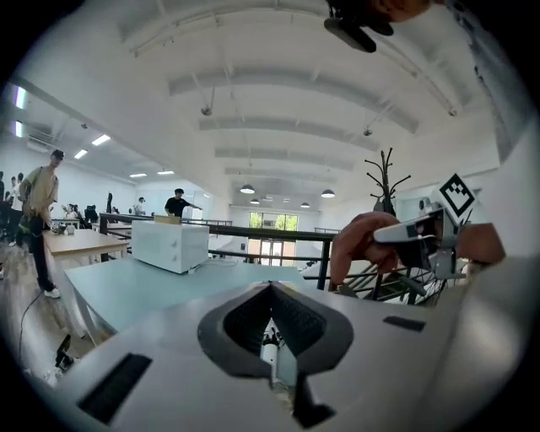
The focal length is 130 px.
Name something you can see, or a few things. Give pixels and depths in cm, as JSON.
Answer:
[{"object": "white box-shaped appliance", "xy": [170, 245], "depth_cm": 56.1}]

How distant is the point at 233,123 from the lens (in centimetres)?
296.1

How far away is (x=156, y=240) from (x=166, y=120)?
307.7 centimetres

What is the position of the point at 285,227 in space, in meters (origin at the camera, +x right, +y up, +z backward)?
(0.799, -0.465, -6.243)

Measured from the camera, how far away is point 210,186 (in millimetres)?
4512

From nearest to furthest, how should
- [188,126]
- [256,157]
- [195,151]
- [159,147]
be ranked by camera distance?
[159,147], [188,126], [195,151], [256,157]

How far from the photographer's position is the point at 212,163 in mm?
4296

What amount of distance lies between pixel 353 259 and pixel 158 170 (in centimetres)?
620.5

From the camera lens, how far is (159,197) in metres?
4.271

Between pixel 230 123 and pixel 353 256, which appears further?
pixel 230 123

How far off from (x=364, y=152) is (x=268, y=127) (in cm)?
313.8

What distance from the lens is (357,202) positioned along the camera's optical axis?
4.731 metres

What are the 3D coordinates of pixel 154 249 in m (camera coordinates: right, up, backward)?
(-0.643, -0.176, -0.564)

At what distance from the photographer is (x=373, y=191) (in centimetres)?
407.0

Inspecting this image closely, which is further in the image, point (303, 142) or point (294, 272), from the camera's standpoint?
point (303, 142)

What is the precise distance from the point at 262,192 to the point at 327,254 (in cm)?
529.9

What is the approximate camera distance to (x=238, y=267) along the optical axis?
839 mm

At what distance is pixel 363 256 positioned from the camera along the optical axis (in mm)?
209
